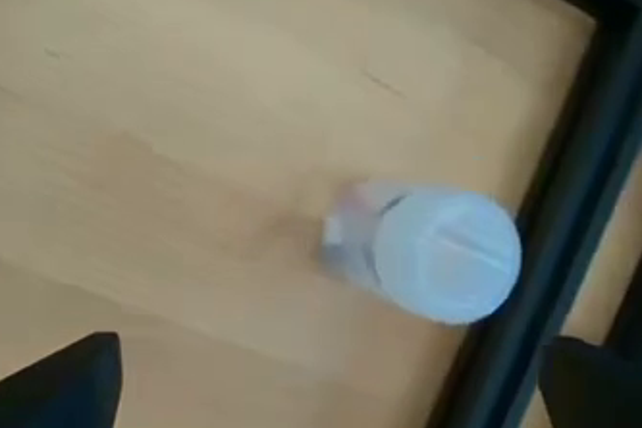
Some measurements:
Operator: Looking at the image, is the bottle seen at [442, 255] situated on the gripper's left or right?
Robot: right
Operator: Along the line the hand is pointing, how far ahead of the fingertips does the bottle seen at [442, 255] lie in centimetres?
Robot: roughly 4.3 cm
